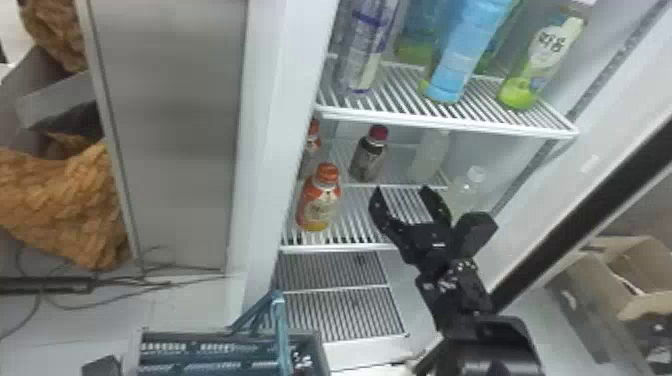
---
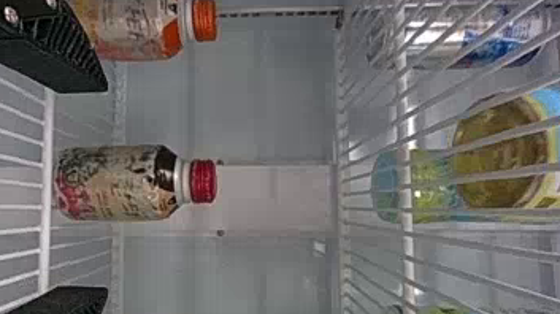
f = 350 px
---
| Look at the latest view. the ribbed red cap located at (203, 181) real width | 2 centimeters |
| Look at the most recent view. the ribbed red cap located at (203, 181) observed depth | 28 centimeters |
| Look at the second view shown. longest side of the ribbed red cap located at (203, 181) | 3 centimeters |
